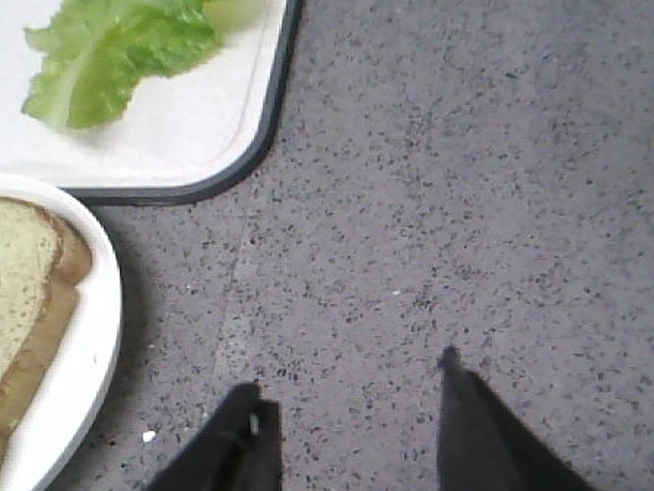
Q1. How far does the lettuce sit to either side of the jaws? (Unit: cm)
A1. left 11.5 cm

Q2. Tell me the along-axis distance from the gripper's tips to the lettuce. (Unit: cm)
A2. approximately 30.4 cm

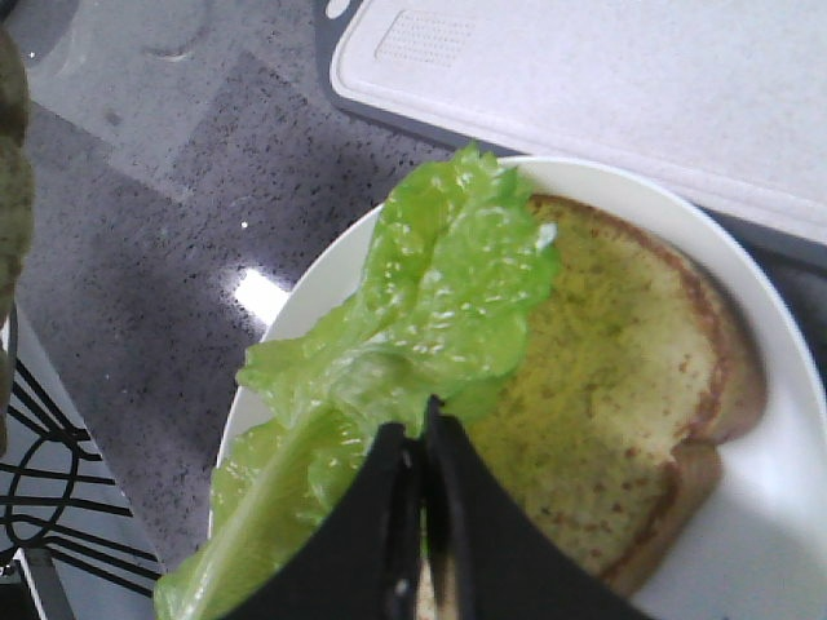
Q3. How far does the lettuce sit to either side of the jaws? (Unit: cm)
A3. right 0.9 cm

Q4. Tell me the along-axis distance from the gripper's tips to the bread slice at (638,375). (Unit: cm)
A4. approximately 3.4 cm

